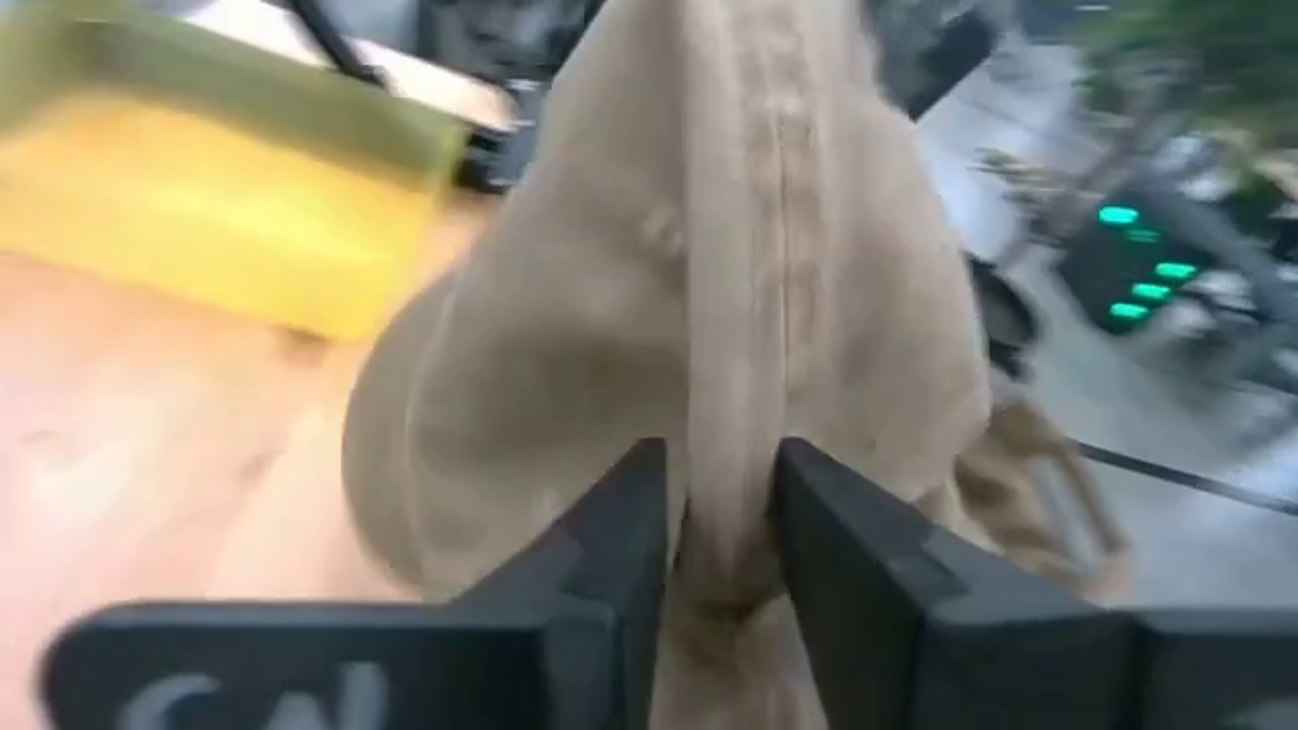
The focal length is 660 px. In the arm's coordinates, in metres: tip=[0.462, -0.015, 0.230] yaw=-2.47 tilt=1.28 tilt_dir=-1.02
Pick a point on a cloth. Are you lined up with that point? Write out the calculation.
Cloth: at (710, 297)
Going straight down, the gripper lands at: (709, 472)
Error right in the image: about -0.011 m
Error up in the image: about 0.012 m
Image right, in the arm's axes = (cos(yaw), sin(yaw)) = (cos(-2.47), sin(-2.47)) = (-0.783, -0.622)
Image up, in the arm's axes = (-sin(yaw), cos(yaw)) = (0.622, -0.783)
Move = error right * image right + error up * image up = -0.011 * (-0.783, -0.622) + 0.012 * (0.622, -0.783) = (0.016, -0.003) m
Target = tip + move = (0.462, -0.015) + (0.016, -0.003) = (0.478, -0.018) m
Distance to move = sqrt(0.016^2 + (-0.003)^2) = 0.016 m
Lined up (within 0.02 m)? 0.016 < 0.02, so yes
